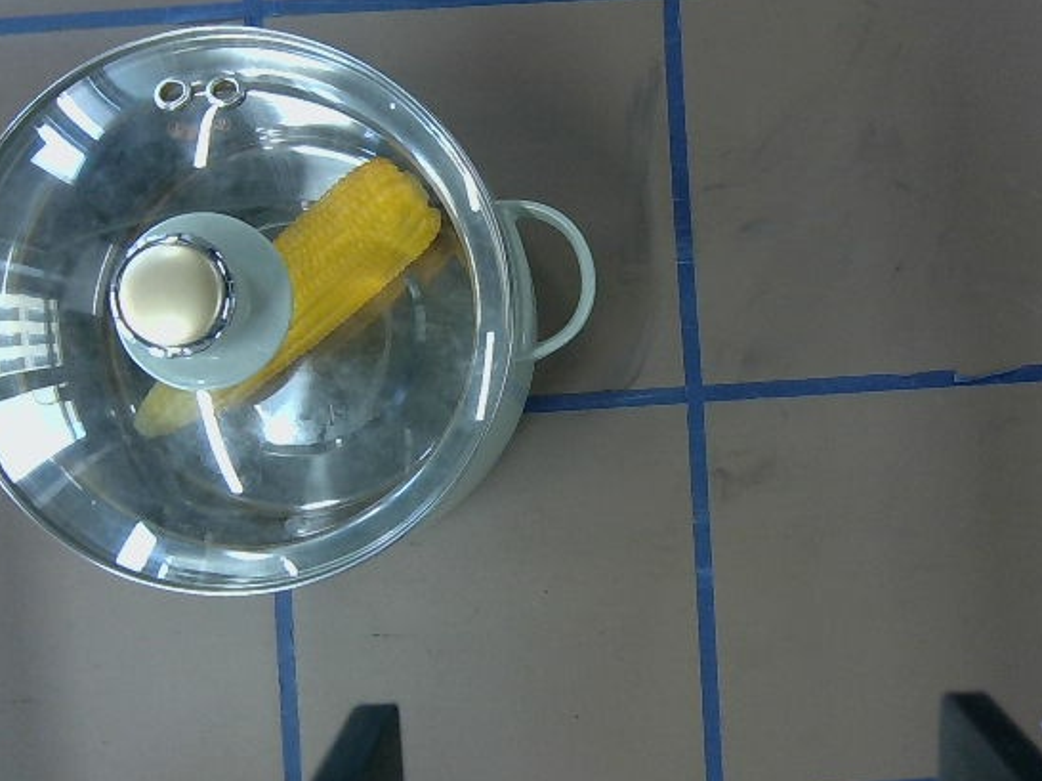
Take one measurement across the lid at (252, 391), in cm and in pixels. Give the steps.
True size ≈ 23.9 cm
Edge pixels: (252, 31), (252, 589)
Size in pixels = 589 − 31 = 558 px
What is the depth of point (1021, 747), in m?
0.124
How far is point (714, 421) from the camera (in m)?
0.513
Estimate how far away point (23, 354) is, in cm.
39.0
